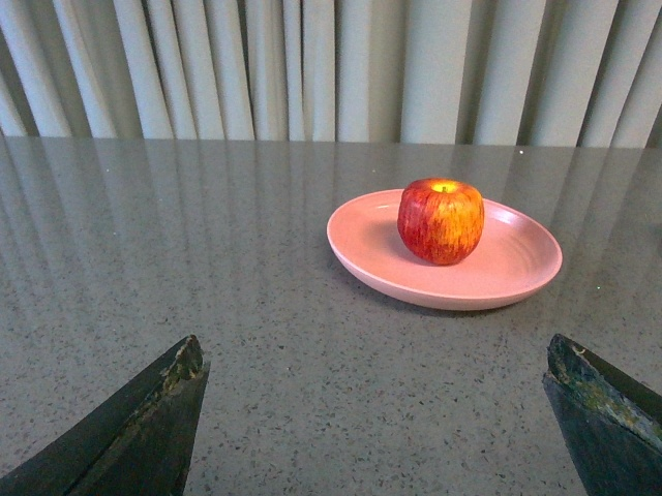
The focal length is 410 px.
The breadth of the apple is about 69 mm.
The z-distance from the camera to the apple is 317 mm.
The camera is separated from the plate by 356 mm.
